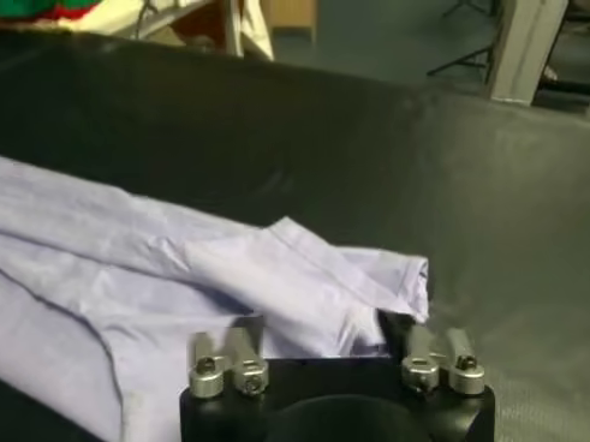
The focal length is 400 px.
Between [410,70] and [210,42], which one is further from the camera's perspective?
[410,70]

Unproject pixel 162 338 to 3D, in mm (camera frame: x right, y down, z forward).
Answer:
(-95, 84, 284)

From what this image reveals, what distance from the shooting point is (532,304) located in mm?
308

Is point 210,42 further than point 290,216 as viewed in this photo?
Yes

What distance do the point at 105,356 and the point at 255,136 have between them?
30.5cm

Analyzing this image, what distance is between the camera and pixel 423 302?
29.4 cm

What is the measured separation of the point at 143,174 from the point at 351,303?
0.976ft

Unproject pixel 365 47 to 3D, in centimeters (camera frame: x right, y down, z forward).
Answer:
(45.8, -111.6, 254.9)

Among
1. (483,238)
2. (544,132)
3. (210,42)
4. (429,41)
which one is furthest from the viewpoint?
(429,41)

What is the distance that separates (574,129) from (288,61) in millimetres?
2220

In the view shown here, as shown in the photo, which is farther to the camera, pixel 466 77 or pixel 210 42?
pixel 466 77

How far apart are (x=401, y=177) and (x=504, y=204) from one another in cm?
10.5

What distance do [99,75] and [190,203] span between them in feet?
1.232

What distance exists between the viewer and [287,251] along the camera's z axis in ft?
1.079

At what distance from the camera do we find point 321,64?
2417mm

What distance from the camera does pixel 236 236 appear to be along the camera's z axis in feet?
1.164

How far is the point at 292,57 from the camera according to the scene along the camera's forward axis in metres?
2.505

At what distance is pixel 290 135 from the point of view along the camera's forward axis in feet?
1.615

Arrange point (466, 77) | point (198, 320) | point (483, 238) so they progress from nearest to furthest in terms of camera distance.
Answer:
1. point (198, 320)
2. point (483, 238)
3. point (466, 77)

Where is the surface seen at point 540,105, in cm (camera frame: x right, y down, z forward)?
(125.1, -59.0, 198.2)

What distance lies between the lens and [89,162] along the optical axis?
478mm

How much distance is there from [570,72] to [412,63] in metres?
0.882

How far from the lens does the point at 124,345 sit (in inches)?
11.10
